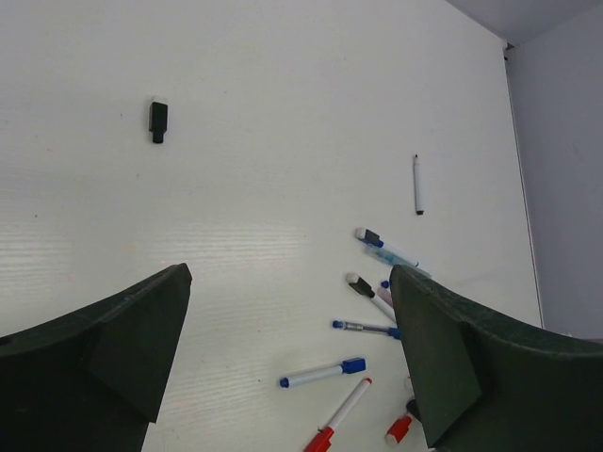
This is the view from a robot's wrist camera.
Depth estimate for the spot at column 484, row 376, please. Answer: 7.4 centimetres
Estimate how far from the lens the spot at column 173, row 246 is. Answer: 31.2 centimetres
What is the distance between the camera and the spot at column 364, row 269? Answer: 43.6 centimetres
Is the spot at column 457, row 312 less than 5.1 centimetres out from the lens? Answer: nope
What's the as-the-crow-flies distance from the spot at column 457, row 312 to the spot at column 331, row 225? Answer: 32.6 centimetres
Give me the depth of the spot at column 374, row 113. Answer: 48.8 centimetres
